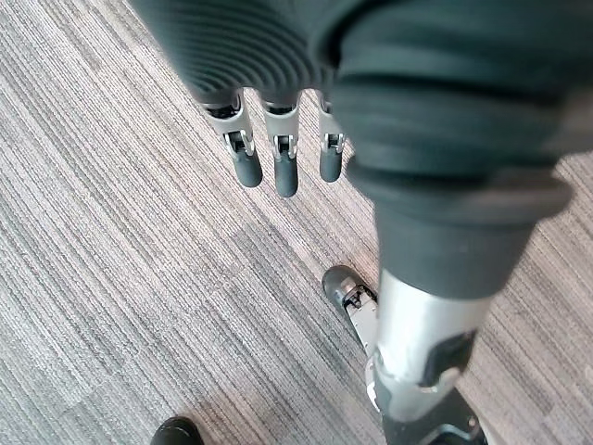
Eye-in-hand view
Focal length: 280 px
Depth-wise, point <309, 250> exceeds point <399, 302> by 38.7 centimetres.
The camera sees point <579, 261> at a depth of 44.8 centimetres.
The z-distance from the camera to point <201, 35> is 6.3 centimetres.
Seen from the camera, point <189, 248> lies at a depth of 45.0 centimetres.
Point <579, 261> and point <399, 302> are 57.0 centimetres apart.
